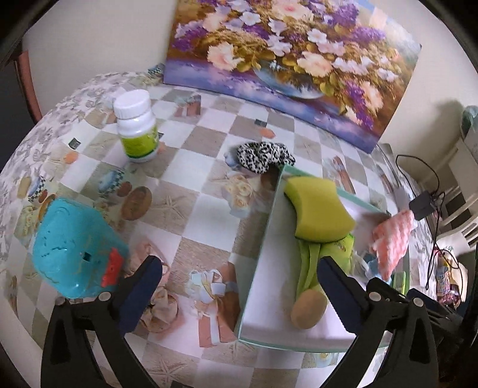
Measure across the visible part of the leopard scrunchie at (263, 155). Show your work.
Physical size ≈ 4.2 cm
Opposite edges: (263, 141), (267, 169)
Size in pixels = sqrt((267 - 263)^2 + (169 - 141)^2) = 28 px
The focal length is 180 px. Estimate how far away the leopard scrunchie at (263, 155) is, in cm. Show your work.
Depth = focal length * physical size / size in pixels = 180 * 4.2 / 28 = 27.0 cm
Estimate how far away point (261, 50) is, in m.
0.29
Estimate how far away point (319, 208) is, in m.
0.20
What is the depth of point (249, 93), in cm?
37.3
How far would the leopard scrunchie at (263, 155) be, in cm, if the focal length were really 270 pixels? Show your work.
Depth = focal length * physical size / size in pixels = 270 * 4.2 / 28 = 40.5 cm
